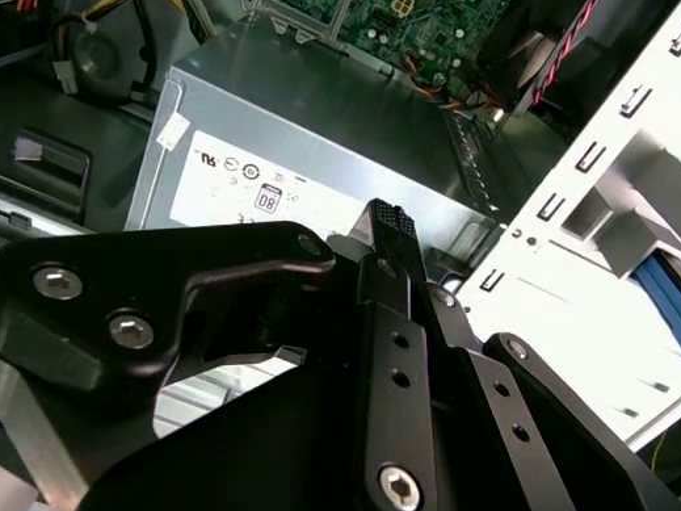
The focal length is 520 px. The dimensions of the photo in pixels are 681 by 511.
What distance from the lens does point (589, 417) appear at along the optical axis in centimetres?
10.1

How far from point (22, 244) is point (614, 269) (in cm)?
37.3

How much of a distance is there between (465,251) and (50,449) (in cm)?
17.8

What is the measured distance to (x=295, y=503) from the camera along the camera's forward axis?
2.54 inches

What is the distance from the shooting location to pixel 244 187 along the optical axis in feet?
0.693

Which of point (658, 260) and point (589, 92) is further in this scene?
point (658, 260)

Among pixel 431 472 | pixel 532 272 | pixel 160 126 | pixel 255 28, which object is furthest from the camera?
pixel 532 272

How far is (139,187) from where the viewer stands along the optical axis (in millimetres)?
215

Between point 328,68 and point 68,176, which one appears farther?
point 328,68

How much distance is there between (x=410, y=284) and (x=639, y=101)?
0.107m

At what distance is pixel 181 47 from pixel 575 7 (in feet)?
0.771

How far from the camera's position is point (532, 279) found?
413mm

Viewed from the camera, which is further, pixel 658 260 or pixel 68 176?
pixel 658 260

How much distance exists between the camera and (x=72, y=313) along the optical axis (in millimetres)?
70

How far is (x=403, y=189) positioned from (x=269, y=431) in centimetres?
14.8

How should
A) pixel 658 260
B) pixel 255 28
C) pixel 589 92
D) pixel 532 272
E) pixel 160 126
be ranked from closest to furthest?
pixel 589 92, pixel 160 126, pixel 255 28, pixel 658 260, pixel 532 272

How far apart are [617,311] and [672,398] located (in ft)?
0.419

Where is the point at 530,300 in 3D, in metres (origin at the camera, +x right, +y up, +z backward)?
(0.157, -0.037, -0.424)

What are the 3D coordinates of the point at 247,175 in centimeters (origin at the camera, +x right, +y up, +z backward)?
(-3.7, 3.2, -20.8)

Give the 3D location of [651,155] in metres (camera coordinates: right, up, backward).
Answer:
(0.211, 0.068, -0.347)

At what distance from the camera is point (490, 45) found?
0.251 metres

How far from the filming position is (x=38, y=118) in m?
0.302

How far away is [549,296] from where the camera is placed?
0.421m
